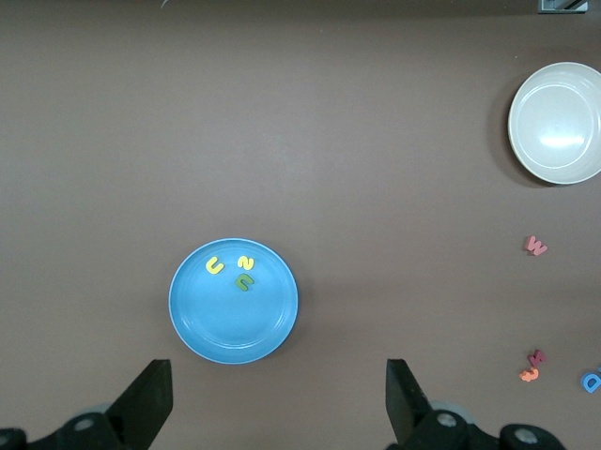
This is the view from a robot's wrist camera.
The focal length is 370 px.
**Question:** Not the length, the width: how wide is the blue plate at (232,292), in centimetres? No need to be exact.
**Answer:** About 20 cm

